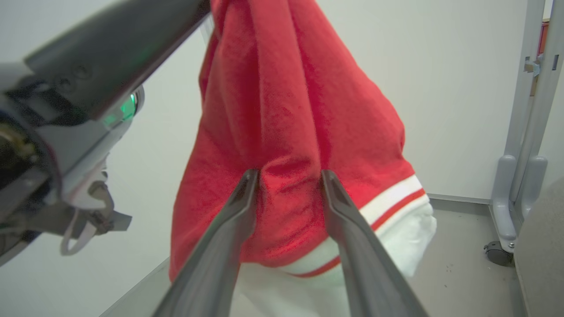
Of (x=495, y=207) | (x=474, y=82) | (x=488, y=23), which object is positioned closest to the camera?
(x=488, y=23)

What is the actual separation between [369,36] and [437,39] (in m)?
0.18

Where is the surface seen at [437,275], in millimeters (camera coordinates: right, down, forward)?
(419, 313, 560)

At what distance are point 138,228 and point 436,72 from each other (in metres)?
1.01

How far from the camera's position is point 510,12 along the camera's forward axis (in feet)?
1.54

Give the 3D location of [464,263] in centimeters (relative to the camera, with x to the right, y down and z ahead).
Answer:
(50.1, 28.8, 56.8)

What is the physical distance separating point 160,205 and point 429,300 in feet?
2.71

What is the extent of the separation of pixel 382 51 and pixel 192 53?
0.65m

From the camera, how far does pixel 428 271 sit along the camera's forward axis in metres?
0.57

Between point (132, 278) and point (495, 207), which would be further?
point (132, 278)

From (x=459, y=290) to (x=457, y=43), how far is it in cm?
63.1

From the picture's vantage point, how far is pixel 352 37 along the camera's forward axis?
2.195 ft

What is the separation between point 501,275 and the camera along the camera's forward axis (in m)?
0.51

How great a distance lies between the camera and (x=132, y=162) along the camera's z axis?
2.151 feet

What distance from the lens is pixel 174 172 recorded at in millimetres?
759

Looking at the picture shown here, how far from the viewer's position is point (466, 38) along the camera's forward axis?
0.53 metres

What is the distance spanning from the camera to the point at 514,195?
1.980 ft

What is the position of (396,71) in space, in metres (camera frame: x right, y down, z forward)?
(0.351, -0.262, 0.647)

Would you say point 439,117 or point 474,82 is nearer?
point 474,82

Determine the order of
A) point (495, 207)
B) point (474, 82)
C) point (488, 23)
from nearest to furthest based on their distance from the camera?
point (488, 23) < point (474, 82) < point (495, 207)

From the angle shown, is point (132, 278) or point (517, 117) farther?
point (132, 278)

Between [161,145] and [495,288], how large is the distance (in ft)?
3.32

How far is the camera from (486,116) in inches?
22.73
